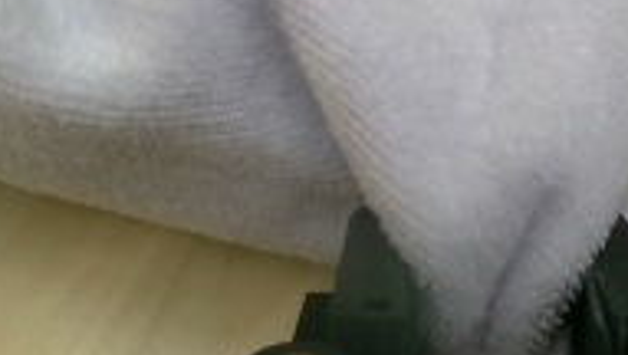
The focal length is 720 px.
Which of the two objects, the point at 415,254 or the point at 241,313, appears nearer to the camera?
the point at 415,254

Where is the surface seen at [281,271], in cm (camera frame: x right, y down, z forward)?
(-0.6, 1.8, 13.9)

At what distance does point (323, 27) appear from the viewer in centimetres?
9.2

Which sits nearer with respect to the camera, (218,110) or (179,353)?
(218,110)

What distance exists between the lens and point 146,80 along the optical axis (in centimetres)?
9.7

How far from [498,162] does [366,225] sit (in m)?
0.020

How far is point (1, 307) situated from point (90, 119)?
57 millimetres

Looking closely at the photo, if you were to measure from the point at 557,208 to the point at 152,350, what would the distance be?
8.3 centimetres

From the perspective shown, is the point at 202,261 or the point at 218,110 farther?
the point at 202,261

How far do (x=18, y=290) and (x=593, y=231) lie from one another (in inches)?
4.11

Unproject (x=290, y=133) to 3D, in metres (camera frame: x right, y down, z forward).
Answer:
(-0.003, -0.006, 0.099)

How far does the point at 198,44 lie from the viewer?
97 mm

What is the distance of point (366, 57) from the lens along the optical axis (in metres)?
0.090

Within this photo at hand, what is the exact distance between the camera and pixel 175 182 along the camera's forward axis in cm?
10.4

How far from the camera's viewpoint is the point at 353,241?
0.092m

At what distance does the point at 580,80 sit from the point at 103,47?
0.206 feet

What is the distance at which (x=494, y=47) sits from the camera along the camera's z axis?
3.76 inches

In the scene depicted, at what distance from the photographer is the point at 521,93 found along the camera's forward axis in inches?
3.56

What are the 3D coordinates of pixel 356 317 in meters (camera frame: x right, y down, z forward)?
(0.005, 0.015, 0.075)

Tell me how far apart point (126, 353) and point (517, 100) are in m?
0.086

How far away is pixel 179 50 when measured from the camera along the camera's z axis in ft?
0.318
